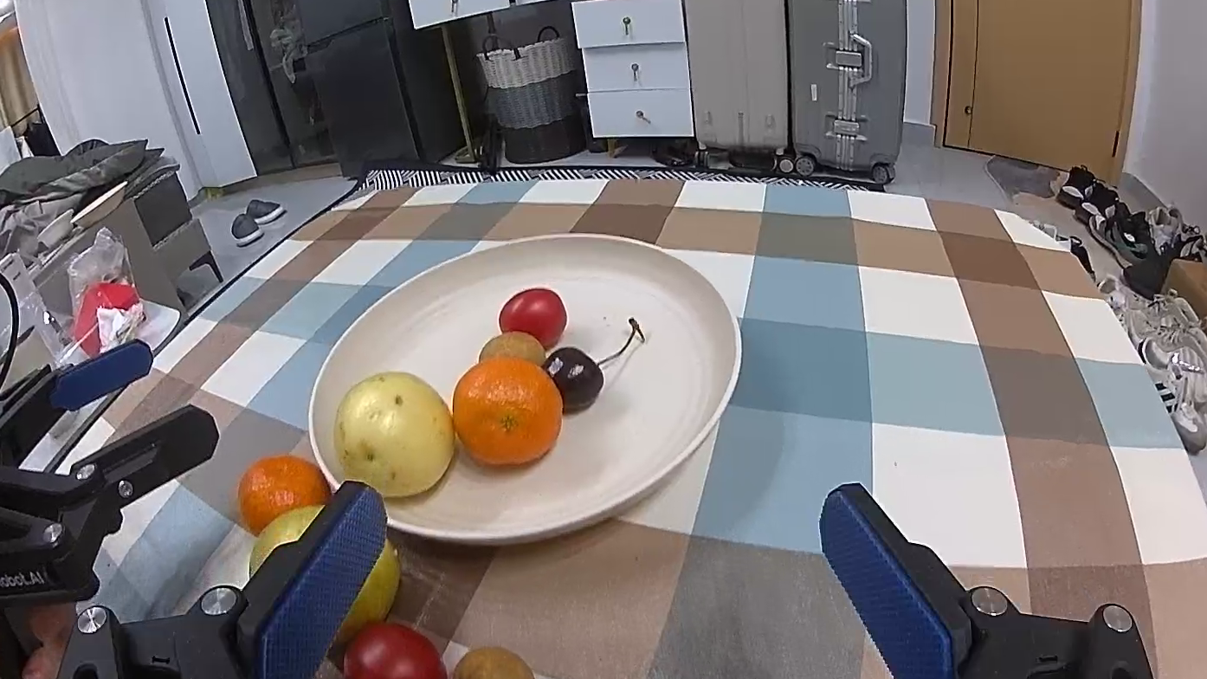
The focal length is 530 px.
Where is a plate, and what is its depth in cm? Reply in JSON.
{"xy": [662, 401], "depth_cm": 22.5}
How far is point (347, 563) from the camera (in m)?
0.087
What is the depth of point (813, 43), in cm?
123.9
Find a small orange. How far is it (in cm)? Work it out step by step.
Location: (508, 409)
Opposite edges: (453, 410), (561, 410)
Apparent size = 561 - 453 = 108 px
Actual size: about 4.0 cm
Distance = focal length * actual size / apparent size = 530 * 4.0 / 108 = 19.6 cm
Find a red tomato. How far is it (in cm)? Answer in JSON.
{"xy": [393, 667], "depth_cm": 12.2}
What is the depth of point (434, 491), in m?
0.199
